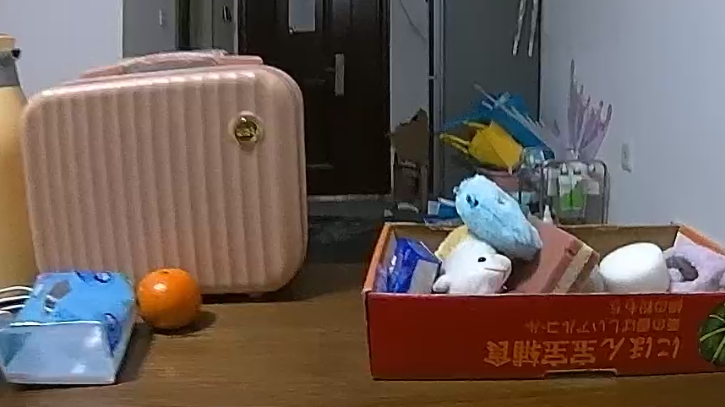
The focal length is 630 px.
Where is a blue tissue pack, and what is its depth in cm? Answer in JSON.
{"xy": [72, 331], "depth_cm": 43.1}
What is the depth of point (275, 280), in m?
0.632
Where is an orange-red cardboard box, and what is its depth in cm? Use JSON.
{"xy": [701, 331], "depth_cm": 46.4}
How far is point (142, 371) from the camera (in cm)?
47.9
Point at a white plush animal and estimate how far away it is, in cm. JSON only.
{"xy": [471, 270], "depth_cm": 50.3}
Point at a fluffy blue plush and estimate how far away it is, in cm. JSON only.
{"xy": [490, 213], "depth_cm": 52.3}
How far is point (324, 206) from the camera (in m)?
4.819
